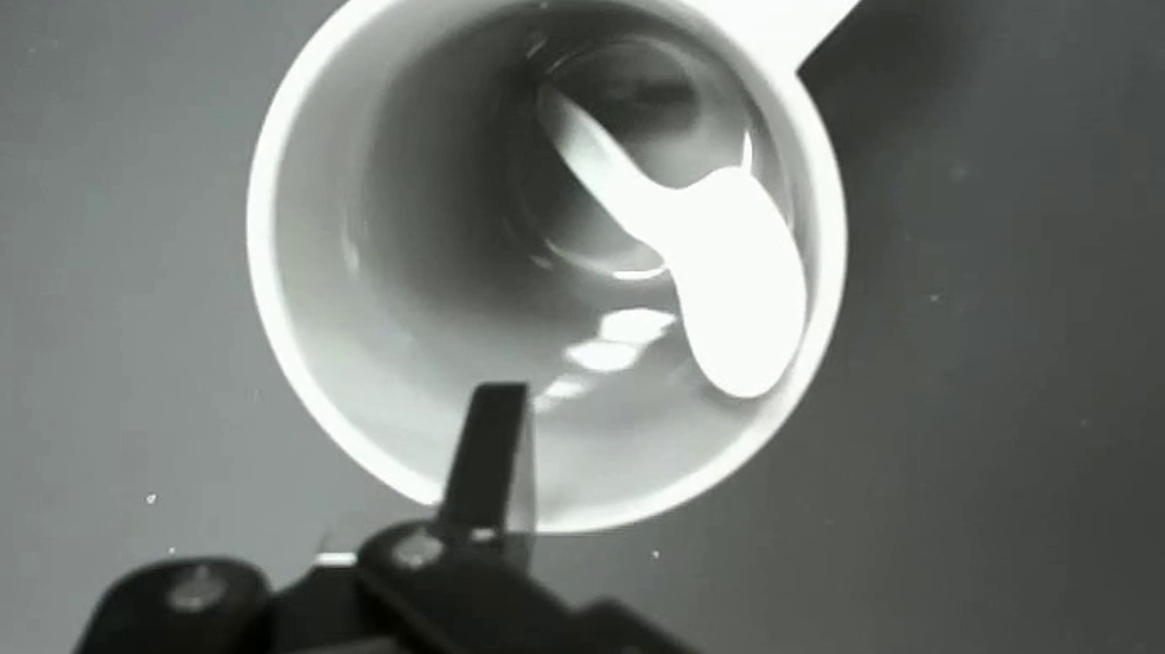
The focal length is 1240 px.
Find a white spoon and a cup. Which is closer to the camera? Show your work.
White spoon: at (712, 228), depth: about 18.7 cm
Cup: at (450, 275), depth: about 24.4 cm
Comparison: 18.7 < 24.4
Answer: white spoon
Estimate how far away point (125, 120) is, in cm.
31.1
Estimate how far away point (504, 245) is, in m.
0.281
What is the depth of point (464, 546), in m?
0.117
